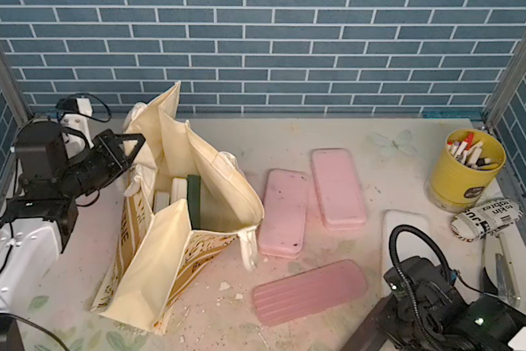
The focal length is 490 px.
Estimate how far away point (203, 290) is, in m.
0.945
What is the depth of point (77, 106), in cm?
77.7
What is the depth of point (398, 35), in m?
1.091
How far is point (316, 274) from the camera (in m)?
0.958
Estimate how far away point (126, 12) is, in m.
1.044
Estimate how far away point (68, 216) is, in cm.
64.9
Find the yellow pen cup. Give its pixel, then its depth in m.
(469, 160), 1.015 m
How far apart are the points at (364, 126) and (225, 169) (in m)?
0.554
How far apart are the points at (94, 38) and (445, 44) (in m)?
0.792
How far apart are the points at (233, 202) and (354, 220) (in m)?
0.313
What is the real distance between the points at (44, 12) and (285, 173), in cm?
62.6
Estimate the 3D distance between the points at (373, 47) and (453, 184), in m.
0.355
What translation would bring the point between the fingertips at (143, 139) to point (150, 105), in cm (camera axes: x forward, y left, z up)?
0.1, -1.1, 5.8
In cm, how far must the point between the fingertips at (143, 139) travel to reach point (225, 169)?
15.2
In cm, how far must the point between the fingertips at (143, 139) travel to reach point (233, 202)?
18.8
